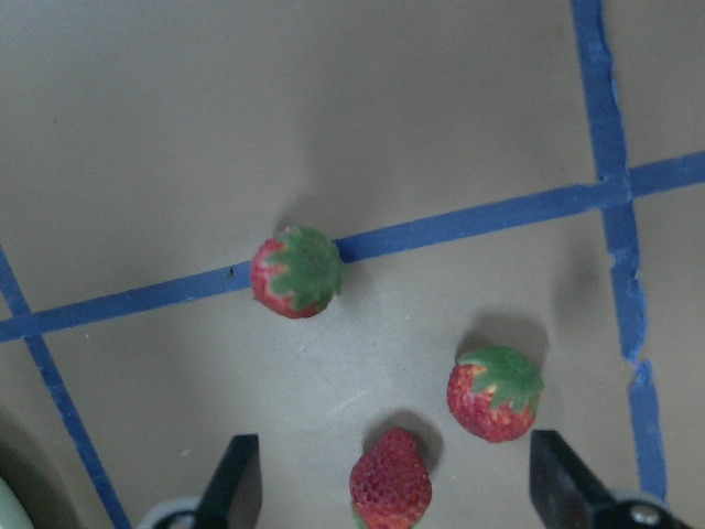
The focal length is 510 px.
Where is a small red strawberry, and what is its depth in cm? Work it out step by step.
Location: (297, 269)
Edge pixels: (266, 306), (328, 238)
Apparent size = sqrt((328 - 266)^2 + (306 - 238)^2) = 92 px
Physical size ≈ 3.1 cm
Depth = focal length * physical size / apparent size = 510 * 3.1 / 92 = 17.2 cm
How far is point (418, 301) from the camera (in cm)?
18.7
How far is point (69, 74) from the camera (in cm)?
18.3
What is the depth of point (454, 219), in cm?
17.5
